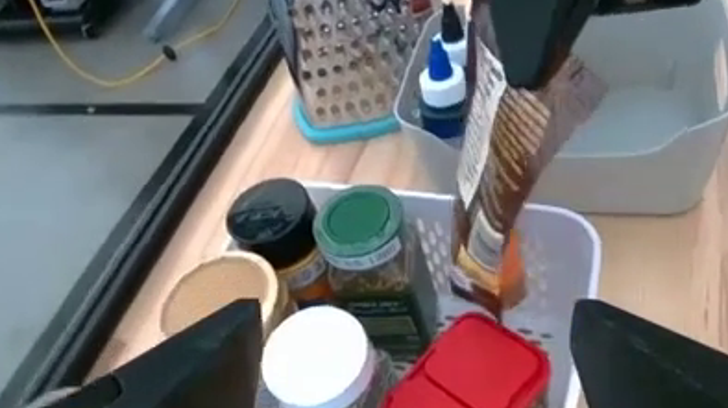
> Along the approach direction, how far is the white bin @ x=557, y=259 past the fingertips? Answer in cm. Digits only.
18.8
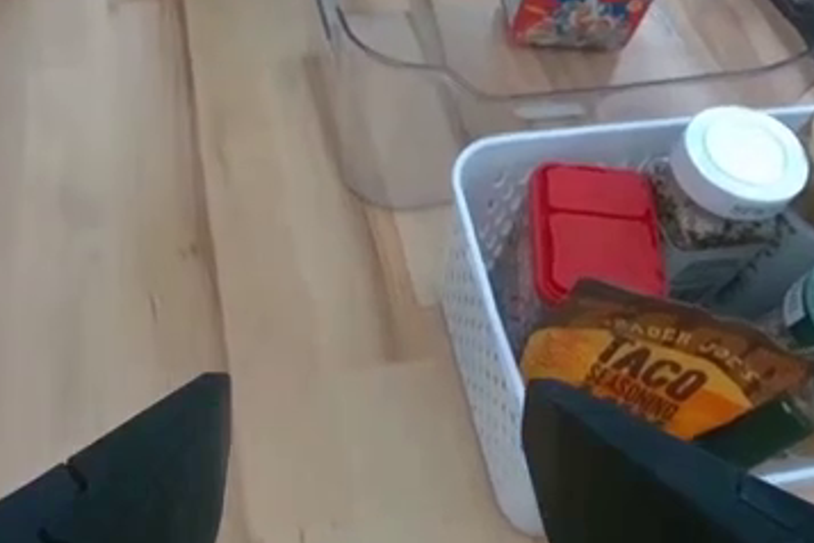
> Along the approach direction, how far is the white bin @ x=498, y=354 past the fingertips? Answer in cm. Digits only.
14.1
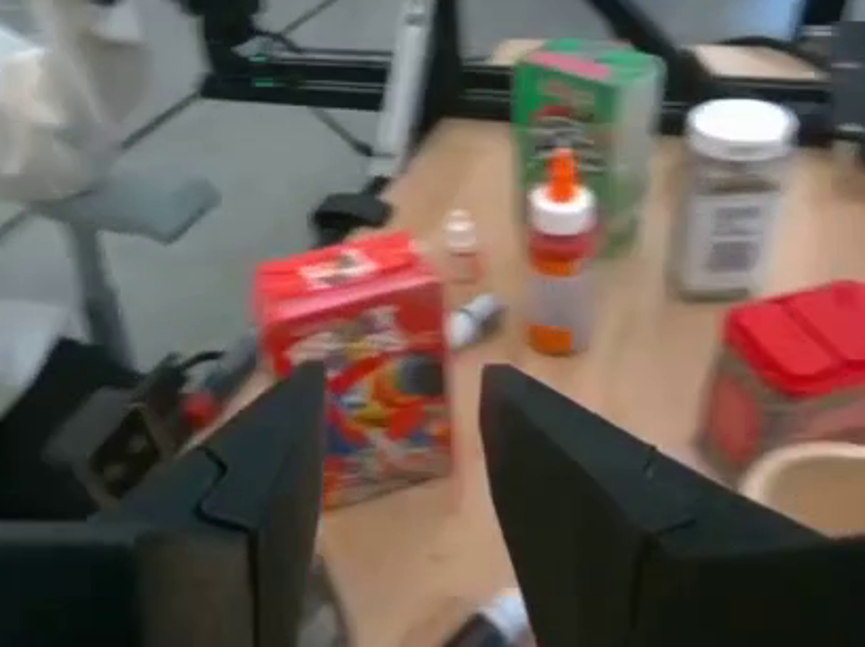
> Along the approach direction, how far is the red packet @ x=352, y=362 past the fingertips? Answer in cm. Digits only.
15.3
